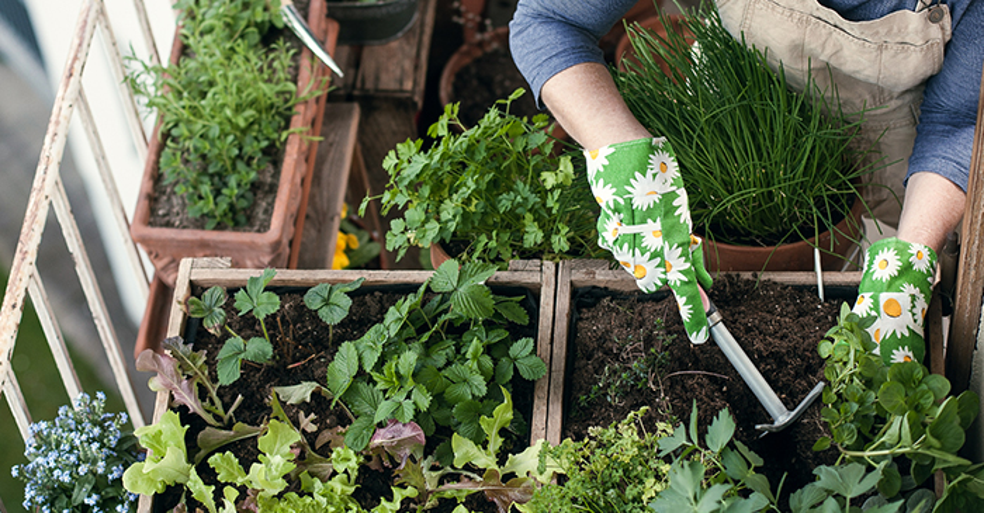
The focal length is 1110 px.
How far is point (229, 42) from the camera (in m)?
1.703
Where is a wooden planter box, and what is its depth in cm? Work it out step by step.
Position in the image: (623, 286)
Edge pixels: (555, 339), (859, 274)
Size in pixels = √((859 - 555)² + (339 - 274)²) = 311 px
Actual size ≈ 35.8 cm
Depth = focal length × actual size / size in pixels = 1110 × 35.8 / 311 = 127.8 cm
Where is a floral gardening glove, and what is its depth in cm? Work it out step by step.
Position in the image: (650, 222)
Edge pixels: (616, 145), (703, 342)
Size in pixels = √((703 - 616)² + (342 - 145)²) = 215 px
Actual size ≈ 23.1 cm
Depth = focal length × actual size / size in pixels = 1110 × 23.1 / 215 = 119.3 cm
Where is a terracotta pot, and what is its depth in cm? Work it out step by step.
Position in the image: (787, 252)
Edge pixels: (704, 264), (859, 236)
Size in pixels = √((859 - 704)² + (264 - 236)²) = 158 px
Actual size ≈ 18.4 cm
Depth = focal length × actual size / size in pixels = 1110 × 18.4 / 158 = 129.3 cm
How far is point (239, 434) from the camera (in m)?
1.213
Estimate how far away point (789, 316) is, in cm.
122.4
